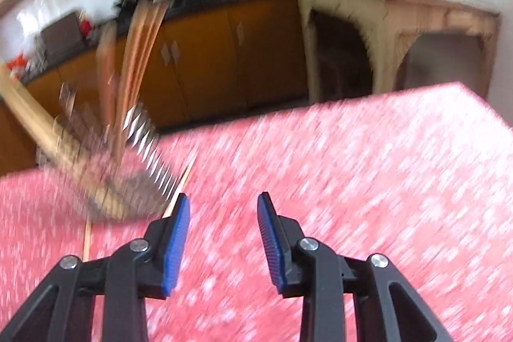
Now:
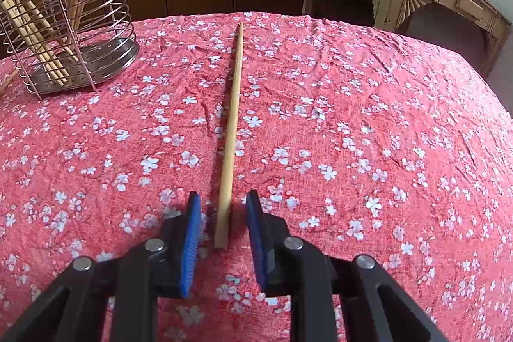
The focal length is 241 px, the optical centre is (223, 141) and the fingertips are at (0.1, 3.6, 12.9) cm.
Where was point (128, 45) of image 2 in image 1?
[162, 181]
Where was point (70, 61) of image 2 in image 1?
[115, 194]
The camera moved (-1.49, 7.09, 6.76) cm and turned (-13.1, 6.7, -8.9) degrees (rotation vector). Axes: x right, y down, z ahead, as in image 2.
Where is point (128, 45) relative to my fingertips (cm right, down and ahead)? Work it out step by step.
In image 1: (162, 181)
Lens distortion: too large to triangulate
Depth by eye ≈ 22.8 cm
Right of the camera ≈ -10.2 cm
Down from the camera ≈ -10.4 cm
From the fingertips = (right, down, depth) − fingertips = (-10.2, -10.4, 22.8) − (0.1, 3.6, 12.9) = (-10.3, -14.0, 9.9) cm
If I closed now, would that point be between the fingertips? no
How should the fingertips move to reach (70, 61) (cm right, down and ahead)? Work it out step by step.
In image 1: (115, 194)
Lens distortion: too large to triangulate
Depth by eye ≈ 21.6 cm
Right of the camera ≈ -17.0 cm
Down from the camera ≈ -8.9 cm
From the fingertips = (right, down, depth) − fingertips = (-17.0, -8.9, 21.6) − (0.1, 3.6, 12.9) = (-17.1, -12.5, 8.7) cm
If I closed now, would that point be between the fingertips? no
